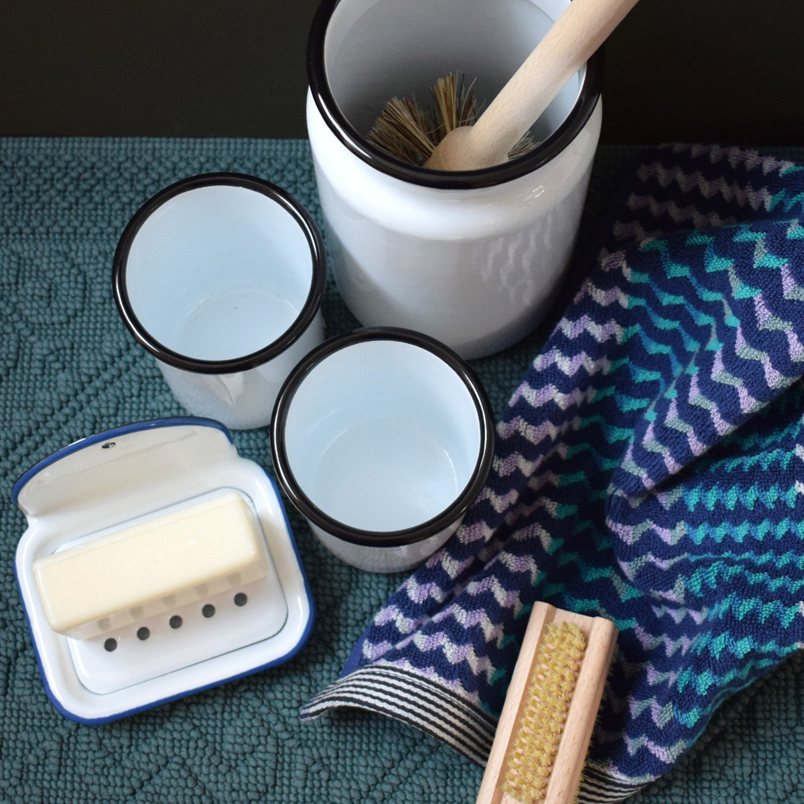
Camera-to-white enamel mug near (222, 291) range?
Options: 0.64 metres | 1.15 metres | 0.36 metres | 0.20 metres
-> 0.64 metres
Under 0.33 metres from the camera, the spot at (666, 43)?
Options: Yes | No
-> No
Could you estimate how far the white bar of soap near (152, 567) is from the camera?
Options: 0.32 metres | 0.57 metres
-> 0.57 metres
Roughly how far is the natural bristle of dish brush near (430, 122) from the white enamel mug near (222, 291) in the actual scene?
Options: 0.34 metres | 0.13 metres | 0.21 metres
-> 0.13 metres
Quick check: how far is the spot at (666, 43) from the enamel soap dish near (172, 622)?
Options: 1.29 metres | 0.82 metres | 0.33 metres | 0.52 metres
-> 0.33 metres
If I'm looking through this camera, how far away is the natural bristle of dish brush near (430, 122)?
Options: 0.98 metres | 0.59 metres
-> 0.59 metres
